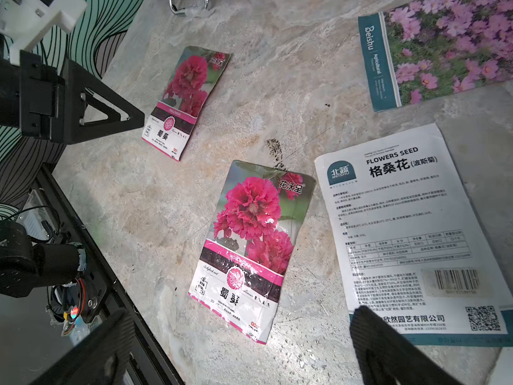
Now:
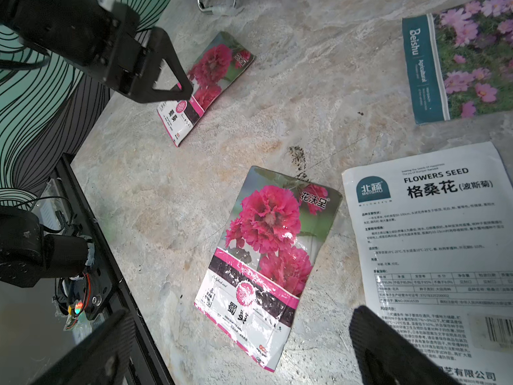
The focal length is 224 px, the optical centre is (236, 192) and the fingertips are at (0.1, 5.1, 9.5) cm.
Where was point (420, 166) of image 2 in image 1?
[379, 149]
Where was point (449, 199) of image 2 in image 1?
[403, 175]
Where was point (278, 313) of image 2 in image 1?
[265, 291]
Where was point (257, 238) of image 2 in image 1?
[243, 227]
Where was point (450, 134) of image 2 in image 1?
[402, 119]
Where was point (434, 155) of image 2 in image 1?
[390, 138]
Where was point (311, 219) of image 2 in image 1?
[290, 204]
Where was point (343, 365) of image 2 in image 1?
[324, 328]
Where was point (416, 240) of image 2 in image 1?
[378, 213]
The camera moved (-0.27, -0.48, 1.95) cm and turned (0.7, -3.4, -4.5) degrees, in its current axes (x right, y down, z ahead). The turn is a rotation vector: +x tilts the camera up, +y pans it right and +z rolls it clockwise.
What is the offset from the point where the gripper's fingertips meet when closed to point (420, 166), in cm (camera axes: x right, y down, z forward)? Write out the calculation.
Same point in image 1: (379, 149)
Lens distortion: small
Corrected for the turn = (379, 149) rotated by (-0.7, 3.4, 4.5) degrees = (401, 162)
Disparity in x = 401 - 420 = -19 px
Pixels from centre = 401 - 236 = 165 px
Depth = (focal length * move right - pixels from centre * move ahead) / disparity = (224 * (-0.27) - 165 * 1.95) / (-19) = (-60.48 - 321.75) / (-19) = -382.23 / (-19) = 20.1 cm
Right of the camera ≈ 16.6 cm
Down from the camera ≈ -2.1 cm
From the fingertips = (right, down, depth) - fingertips = (16.6, -2.1, 20.1) - (0.1, 5.1, 9.5) = (16.5, -7.2, 10.6) cm
If I closed now, would that point be between the fingertips? no
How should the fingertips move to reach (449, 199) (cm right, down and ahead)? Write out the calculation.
Same point in image 1: (403, 175)
Lens distortion: small
Corrected for the turn = (403, 175) rotated by (-0.7, 3.4, 4.5) degrees = (425, 191)
Disparity in x = 425 - 449 = -24 px
Pixels from centre = 425 - 236 = 189 px
Depth = (focal length * move right - pixels from centre * move ahead) / disparity = (224 * (-0.27) - 189 * 1.95) / (-24) = (-60.48 - 368.55) / (-24) = -429.03 / (-24) = 17.9 cm
Right of the camera = (x - centre x) * depth / focal length = (449 - 236) * 17.9 / 224 = 17.0 cm
Down from the camera = (y - centre y) * depth / focal length = (199 - 192) * 17.9 / 224 = 0.6 cm
From the fingertips = (right, down, depth) - fingertips = (17.0, 0.6, 17.9) - (0.1, 5.1, 9.5) = (16.9, -4.5, 8.4) cm
If I closed now, would that point be between the fingertips? no
